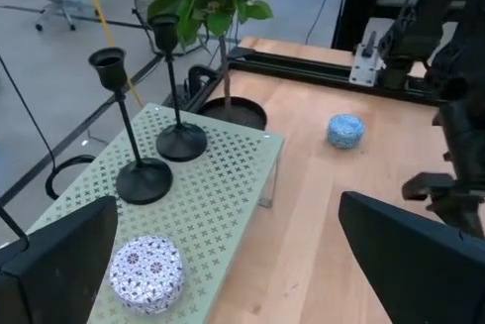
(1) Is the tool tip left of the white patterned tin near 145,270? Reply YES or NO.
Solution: NO
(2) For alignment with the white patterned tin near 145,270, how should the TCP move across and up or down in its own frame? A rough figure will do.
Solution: The in-plane displacement from the gripper axis to the white patterned tin near 145,270 amounts to 2 inches left and 5 inches down.
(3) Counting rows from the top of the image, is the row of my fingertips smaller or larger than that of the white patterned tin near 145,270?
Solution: The row number is smaller for the fingertips.
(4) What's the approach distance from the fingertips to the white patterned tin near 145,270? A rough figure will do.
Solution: The fingertips would come level with the white patterned tin near 145,270 after a forward move of 5 inches.
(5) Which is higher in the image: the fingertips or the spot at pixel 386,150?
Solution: The spot at pixel 386,150 is higher in the image.
